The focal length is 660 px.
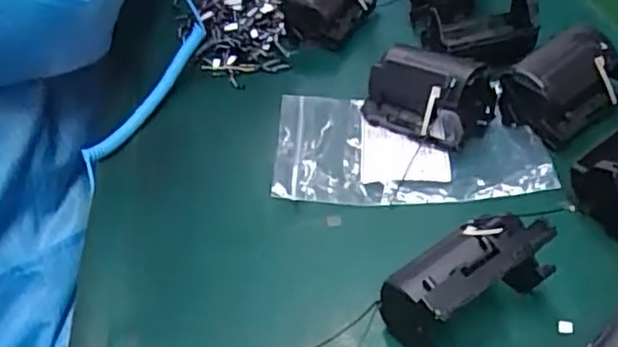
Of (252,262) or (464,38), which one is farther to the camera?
(464,38)

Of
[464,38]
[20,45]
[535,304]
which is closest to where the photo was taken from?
[535,304]

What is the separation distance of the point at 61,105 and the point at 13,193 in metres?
0.074

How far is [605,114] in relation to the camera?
38.9 cm

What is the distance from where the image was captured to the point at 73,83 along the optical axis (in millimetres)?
482

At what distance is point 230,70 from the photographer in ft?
1.597

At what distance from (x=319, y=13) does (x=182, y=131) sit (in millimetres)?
134

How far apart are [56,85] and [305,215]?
0.217 meters

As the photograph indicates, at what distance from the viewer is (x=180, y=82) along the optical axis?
0.488 meters

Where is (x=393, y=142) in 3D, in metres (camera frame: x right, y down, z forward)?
(0.052, -0.019, 0.405)

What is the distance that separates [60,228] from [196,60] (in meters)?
0.173

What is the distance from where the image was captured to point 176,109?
18.05 inches

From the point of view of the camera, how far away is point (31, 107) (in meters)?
0.463

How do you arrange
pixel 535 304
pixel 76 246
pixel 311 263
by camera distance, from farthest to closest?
pixel 76 246
pixel 311 263
pixel 535 304

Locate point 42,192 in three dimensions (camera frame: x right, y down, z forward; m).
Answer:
(-0.207, 0.015, 0.516)

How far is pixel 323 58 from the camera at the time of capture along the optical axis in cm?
48.8

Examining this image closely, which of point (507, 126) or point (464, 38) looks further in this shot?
point (464, 38)

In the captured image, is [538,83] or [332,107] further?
[332,107]

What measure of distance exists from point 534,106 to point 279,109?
15.7 centimetres

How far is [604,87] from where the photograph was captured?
1.267 ft

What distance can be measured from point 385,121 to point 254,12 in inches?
6.84

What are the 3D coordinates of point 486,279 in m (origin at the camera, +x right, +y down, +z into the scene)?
(0.071, 0.042, 0.264)

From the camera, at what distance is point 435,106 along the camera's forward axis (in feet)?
1.256
